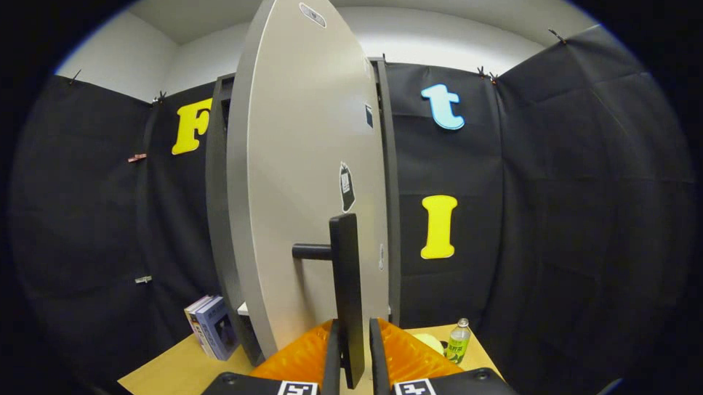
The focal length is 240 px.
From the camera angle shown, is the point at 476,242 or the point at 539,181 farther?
the point at 476,242

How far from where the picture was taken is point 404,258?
3.467 ft

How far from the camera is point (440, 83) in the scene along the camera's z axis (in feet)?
3.53

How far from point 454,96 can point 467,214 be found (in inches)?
27.85

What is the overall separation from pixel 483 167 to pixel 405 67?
28.38 inches

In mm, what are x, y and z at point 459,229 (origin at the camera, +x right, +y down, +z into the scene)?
(522, 171, 1064)

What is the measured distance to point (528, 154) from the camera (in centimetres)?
87.5

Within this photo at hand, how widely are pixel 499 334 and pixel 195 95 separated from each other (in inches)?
85.26

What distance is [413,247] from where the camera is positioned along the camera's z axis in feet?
3.47

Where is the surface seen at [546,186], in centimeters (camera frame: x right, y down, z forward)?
(83.5, -8.4, 77.5)

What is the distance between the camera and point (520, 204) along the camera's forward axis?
0.94 meters

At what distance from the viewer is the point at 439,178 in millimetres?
1059

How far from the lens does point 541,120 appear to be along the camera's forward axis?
760 mm

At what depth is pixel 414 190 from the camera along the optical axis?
1.05 meters

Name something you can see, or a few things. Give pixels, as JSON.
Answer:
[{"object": "table", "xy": [176, 377]}, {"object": "open cabinet door", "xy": [307, 189]}, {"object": "small bottle", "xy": [458, 340]}]

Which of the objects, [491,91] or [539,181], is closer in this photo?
[539,181]

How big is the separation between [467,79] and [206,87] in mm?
1394
